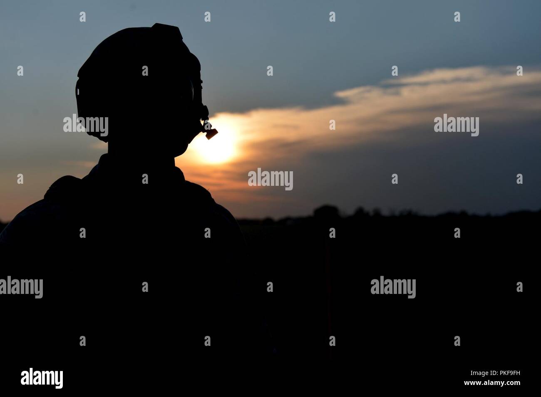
### Width of the headset microphone @ (207, 124) please. No need to be exact. Say it as you would aloud.
Two centimetres

